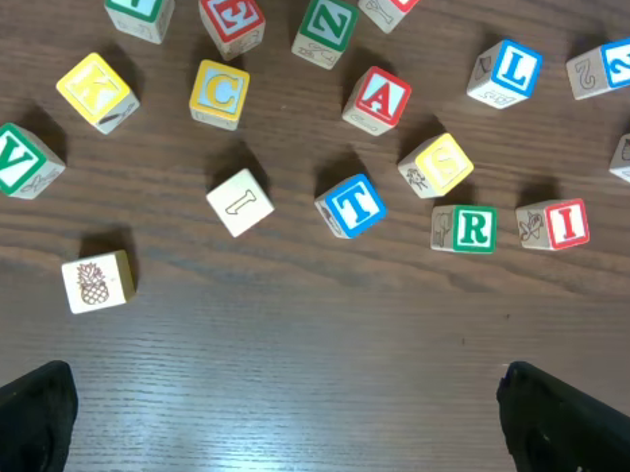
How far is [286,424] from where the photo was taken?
0.297 m

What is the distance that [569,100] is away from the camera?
1.101ft

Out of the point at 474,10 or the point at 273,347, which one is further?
the point at 474,10

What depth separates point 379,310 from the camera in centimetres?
30.8

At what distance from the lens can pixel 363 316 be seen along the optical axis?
306mm

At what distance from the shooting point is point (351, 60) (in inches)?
11.79

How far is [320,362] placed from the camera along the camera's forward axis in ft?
0.985

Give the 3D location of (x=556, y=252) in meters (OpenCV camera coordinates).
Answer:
(0.178, 0.012, 0.336)

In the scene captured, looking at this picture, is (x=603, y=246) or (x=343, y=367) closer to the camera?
(x=343, y=367)

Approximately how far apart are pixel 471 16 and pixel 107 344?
1.099 ft

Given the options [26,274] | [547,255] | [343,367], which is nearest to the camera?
[26,274]

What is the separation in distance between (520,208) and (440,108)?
0.302 feet

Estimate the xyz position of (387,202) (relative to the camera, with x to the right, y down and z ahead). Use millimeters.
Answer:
(50, -23, 307)

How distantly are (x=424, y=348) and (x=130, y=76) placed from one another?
0.885 feet

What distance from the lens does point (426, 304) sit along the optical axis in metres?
0.315

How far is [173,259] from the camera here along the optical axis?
27.8 cm

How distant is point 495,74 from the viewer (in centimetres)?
28.9

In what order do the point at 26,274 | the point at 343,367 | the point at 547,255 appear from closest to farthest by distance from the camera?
the point at 26,274, the point at 343,367, the point at 547,255

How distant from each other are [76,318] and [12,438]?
8.60 inches

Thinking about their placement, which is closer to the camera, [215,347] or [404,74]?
[215,347]

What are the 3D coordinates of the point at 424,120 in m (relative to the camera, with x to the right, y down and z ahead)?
(0.076, -0.081, 0.311)

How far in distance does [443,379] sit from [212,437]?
0.543 ft

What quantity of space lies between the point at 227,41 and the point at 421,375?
25.6 centimetres
